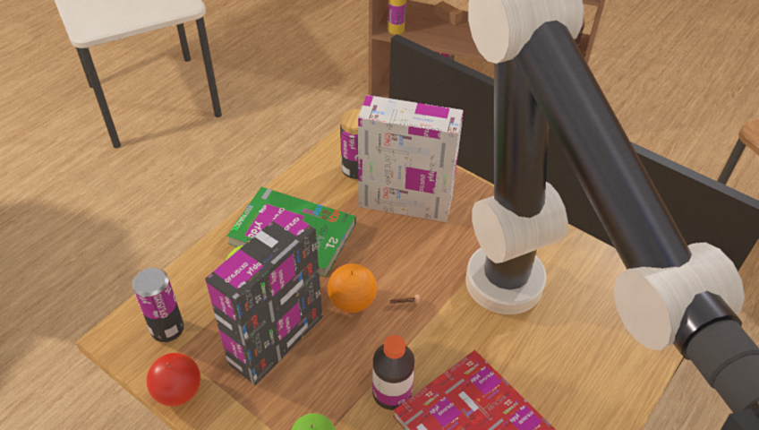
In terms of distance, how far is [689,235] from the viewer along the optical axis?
1.36m

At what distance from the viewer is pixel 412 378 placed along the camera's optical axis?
1.07 m

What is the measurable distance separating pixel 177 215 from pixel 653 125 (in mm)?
1762

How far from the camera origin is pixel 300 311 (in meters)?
1.13

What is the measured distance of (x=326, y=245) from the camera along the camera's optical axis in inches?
50.57

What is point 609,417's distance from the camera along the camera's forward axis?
1102mm

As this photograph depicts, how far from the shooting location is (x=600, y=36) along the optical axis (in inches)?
124.36

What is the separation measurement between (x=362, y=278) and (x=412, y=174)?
21.5 centimetres

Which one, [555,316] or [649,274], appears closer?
[649,274]

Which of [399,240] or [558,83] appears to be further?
[399,240]

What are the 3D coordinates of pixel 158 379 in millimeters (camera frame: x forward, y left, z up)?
(1059, 316, -235)

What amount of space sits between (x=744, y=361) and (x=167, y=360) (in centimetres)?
75.5

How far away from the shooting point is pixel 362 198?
135.5 cm

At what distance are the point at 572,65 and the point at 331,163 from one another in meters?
0.64

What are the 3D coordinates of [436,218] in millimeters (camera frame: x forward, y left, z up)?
(1350, -104, -6)

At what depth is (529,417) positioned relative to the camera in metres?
1.08

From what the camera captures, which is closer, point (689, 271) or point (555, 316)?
point (689, 271)
